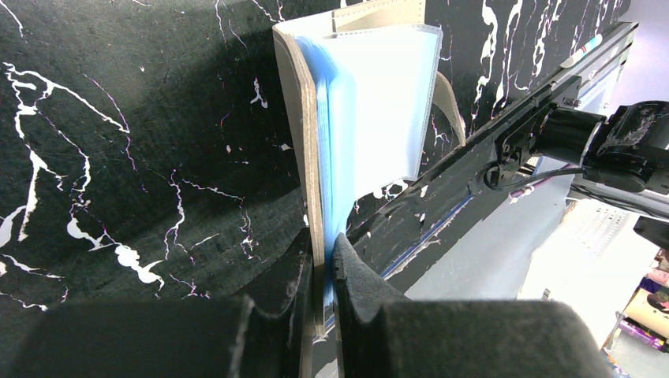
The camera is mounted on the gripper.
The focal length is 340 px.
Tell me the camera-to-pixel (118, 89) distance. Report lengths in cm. roughly 13.4 cm
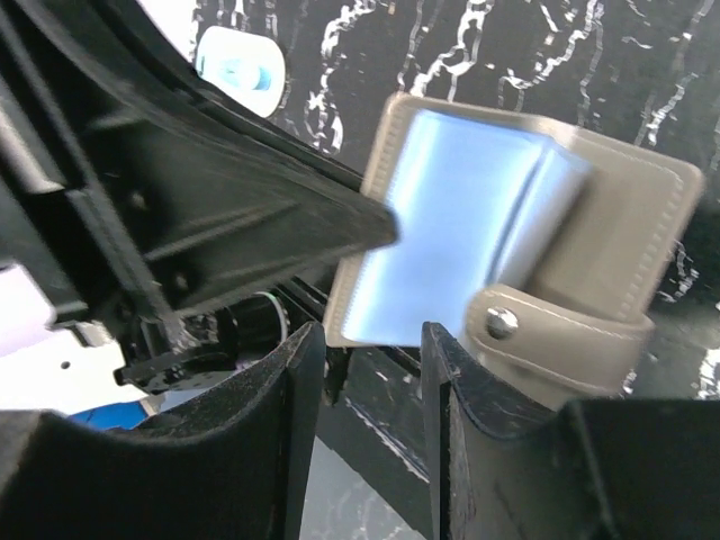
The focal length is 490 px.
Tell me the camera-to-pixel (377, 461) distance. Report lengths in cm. roughly 40.5 cm
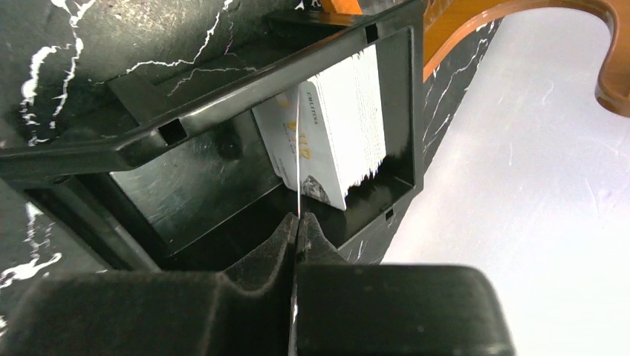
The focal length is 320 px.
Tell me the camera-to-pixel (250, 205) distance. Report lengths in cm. roughly 22.8 cm
